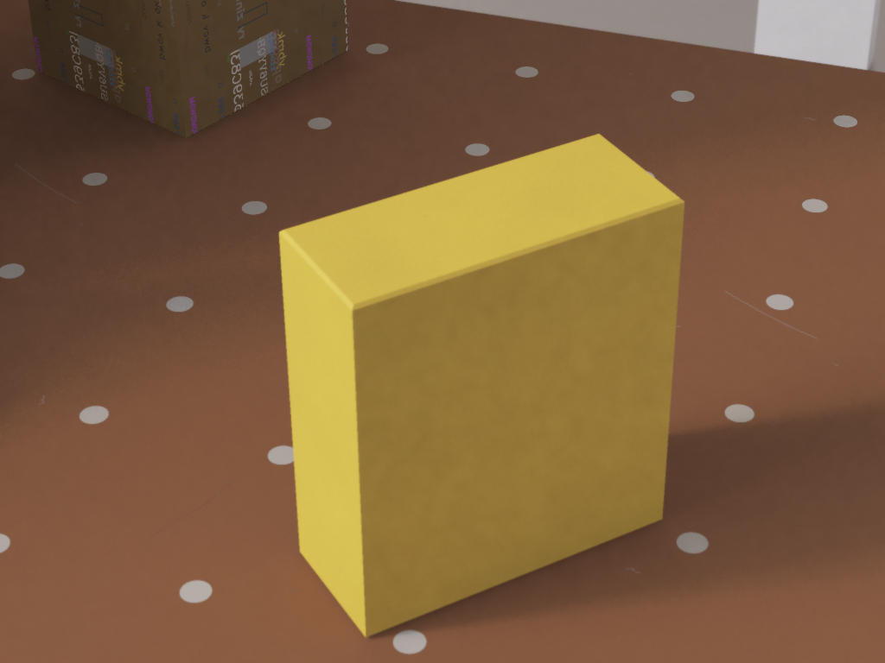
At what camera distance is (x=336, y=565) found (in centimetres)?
47.2

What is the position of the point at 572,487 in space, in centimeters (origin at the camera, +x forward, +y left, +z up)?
(47.8, -3.0, -3.6)

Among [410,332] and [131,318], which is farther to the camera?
[131,318]

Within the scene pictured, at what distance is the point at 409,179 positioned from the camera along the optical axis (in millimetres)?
632

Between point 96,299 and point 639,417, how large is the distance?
179 millimetres

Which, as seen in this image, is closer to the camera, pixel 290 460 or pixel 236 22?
pixel 290 460

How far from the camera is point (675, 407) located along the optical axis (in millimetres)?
539

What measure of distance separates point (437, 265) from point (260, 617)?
102mm

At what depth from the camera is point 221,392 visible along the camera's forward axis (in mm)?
546

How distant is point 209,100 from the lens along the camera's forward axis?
2.146ft

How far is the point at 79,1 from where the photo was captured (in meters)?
0.656

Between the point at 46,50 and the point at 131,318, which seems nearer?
the point at 131,318

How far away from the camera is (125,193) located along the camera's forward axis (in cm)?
62.7

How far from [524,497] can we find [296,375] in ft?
0.198

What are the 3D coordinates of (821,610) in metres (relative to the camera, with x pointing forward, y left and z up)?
(0.476, -0.088, -0.065)

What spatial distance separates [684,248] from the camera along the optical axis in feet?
1.968
